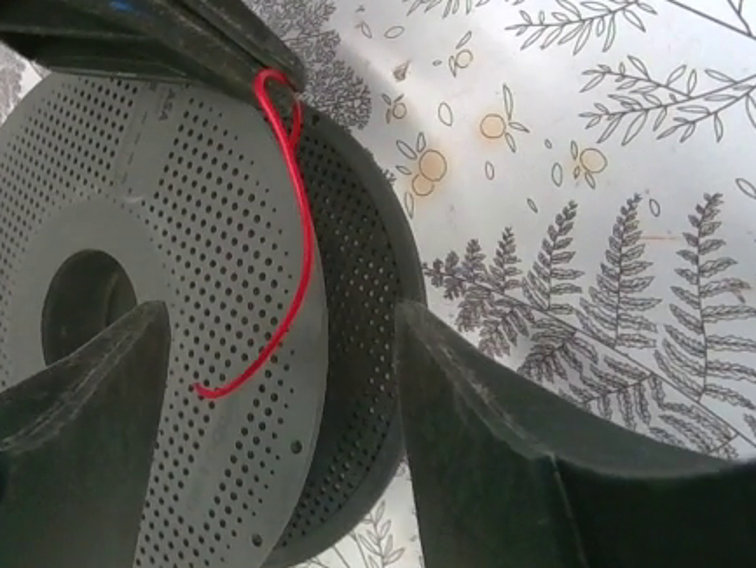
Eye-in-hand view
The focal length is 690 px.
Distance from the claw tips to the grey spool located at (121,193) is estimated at 10.3 centimetres.
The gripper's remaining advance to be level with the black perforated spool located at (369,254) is 6.9 centimetres.
